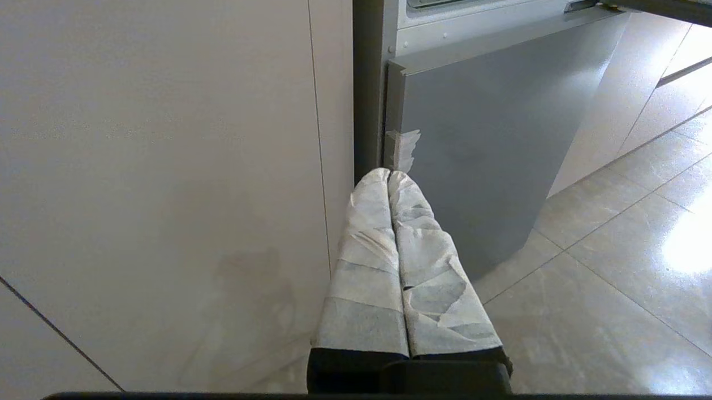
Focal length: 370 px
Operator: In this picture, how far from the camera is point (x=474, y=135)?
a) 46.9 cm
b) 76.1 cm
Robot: b
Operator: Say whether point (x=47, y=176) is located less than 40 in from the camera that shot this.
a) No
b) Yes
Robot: b
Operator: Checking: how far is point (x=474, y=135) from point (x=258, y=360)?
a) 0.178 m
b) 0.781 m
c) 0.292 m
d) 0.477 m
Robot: b
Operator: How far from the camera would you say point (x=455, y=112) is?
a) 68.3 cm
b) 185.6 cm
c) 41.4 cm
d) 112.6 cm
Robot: a
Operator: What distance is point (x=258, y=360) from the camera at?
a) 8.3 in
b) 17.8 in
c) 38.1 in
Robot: c
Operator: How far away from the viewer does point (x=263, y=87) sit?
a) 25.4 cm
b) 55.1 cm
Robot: b
